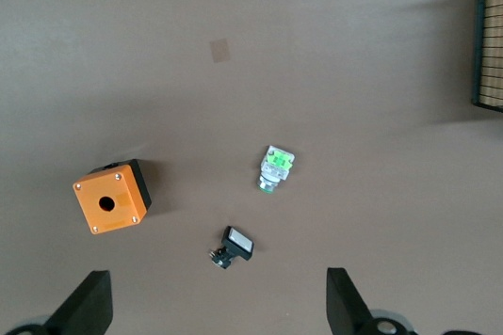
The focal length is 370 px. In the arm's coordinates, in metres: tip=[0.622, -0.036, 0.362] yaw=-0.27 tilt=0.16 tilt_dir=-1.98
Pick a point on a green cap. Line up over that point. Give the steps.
Green cap: at (278, 162)
Spot straight below the gripper: (242, 119)
Error right in the picture ≈ 0.049 m
Error up in the picture ≈ -0.055 m
Picture right, in the arm's axes = (cos(yaw), sin(yaw)) = (cos(-0.27), sin(-0.27)) = (0.964, -0.267)
Picture up, in the arm's axes = (-sin(yaw), cos(yaw)) = (0.267, 0.964)
Move = error right × picture right + error up × picture up = 0.049 × (0.964, -0.267) + (-0.055) × (0.267, 0.964) = (0.033, -0.066) m
New position = tip + move = (0.622, -0.036) + (0.033, -0.066) = (0.655, -0.102) m
Length of the move = √(0.033² + (-0.066)²) = 0.074 m
Lined up before moving (within 0.02 m)? 0.074 ≥ 0.02, so no
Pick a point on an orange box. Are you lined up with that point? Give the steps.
Orange box: at (109, 199)
Spot straight below the gripper: (242, 119)
Error right in the picture ≈ -0.183 m
Error up in the picture ≈ -0.098 m
Picture right, in the arm's axes = (cos(yaw), sin(yaw)) = (cos(-0.27), sin(-0.27)) = (0.964, -0.267)
Picture up, in the arm's axes = (-sin(yaw), cos(yaw)) = (0.267, 0.964)
Move = error right × picture right + error up × picture up = -0.183 × (0.964, -0.267) + (-0.098) × (0.267, 0.964) = (-0.203, -0.046) m
New position = tip + move = (0.622, -0.036) + (-0.203, -0.046) = (0.419, -0.082) m
Length of the move = √((-0.203)² + (-0.046)²) = 0.208 m
Lined up (within 0.02 m)? 0.208 ≥ 0.02, so no
